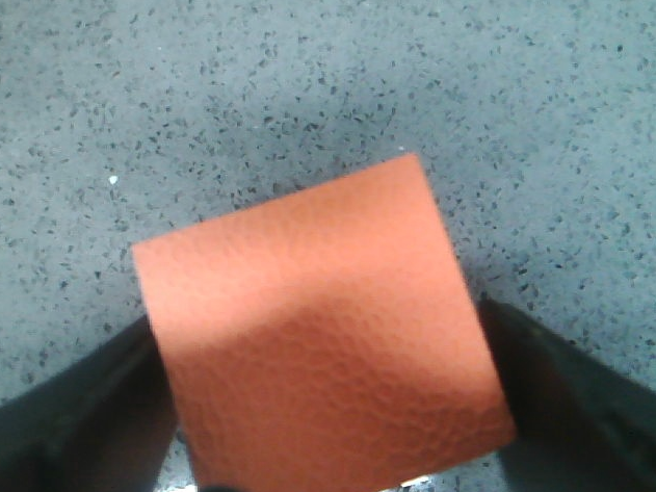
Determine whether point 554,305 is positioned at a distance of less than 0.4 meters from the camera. Yes.
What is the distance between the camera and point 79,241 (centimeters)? 16.4 centimeters.
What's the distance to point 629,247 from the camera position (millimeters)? 166 millimeters.
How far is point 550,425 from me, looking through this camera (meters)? 0.086 meters.
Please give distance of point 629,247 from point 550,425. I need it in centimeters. 10.5 centimeters.
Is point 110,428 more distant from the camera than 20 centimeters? No.
